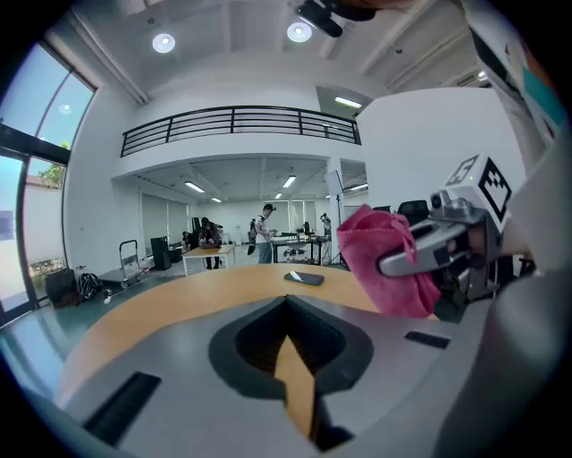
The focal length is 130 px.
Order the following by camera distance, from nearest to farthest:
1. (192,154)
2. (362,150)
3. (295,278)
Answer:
(295,278) < (192,154) < (362,150)

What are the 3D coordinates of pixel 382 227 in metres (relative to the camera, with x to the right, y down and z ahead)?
(0.095, -0.002, 0.120)

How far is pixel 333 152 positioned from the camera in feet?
9.42

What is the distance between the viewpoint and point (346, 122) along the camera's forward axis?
309.6 cm

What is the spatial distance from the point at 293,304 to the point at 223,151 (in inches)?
116.95

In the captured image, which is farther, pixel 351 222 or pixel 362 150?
pixel 362 150

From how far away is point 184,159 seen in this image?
211.7cm

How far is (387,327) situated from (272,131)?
11.353 feet

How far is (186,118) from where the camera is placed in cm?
207.5

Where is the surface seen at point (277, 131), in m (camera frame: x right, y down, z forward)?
(-0.217, -2.207, 2.679)

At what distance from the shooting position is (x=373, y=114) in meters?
2.39

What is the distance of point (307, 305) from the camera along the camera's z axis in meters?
0.09

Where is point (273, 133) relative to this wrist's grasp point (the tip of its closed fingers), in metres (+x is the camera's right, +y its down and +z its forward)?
(-0.302, -2.060, 2.380)

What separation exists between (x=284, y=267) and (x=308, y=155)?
2783 millimetres

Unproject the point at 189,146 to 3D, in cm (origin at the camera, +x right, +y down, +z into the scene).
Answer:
(-193.4, -164.2, 208.2)

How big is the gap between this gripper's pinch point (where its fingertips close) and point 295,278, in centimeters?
46.9

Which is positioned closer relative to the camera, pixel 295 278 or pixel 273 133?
pixel 295 278

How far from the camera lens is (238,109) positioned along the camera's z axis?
2.36 metres

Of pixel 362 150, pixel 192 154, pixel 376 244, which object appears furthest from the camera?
pixel 362 150

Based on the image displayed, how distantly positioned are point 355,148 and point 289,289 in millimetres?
3865

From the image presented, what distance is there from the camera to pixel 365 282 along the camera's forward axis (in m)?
0.14

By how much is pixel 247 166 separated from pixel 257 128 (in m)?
0.97

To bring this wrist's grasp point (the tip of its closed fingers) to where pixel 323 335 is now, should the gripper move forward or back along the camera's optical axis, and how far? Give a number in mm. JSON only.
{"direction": "back", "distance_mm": 44}

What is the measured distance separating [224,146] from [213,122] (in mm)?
794

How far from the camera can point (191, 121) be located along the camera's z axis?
2130 millimetres

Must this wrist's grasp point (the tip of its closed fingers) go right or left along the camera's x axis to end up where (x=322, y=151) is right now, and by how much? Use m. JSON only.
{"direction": "right", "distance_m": 0.794}

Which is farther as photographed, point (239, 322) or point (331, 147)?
point (331, 147)
